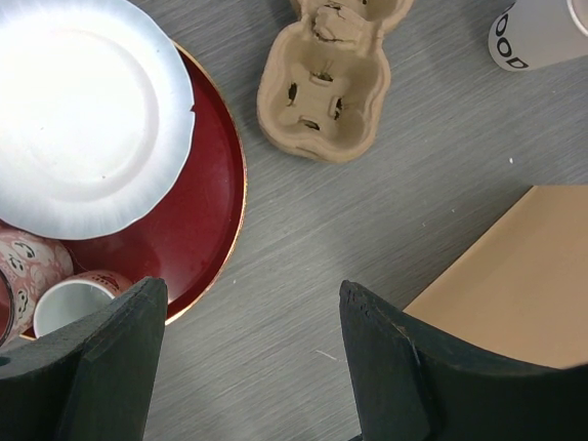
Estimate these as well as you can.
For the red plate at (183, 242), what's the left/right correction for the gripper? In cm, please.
left 7.0
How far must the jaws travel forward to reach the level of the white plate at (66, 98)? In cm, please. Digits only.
23.8
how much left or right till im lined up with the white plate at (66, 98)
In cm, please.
left 16.6
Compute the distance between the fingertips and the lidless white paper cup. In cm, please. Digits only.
35.2
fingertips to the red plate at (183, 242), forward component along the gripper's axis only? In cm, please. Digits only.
16.4
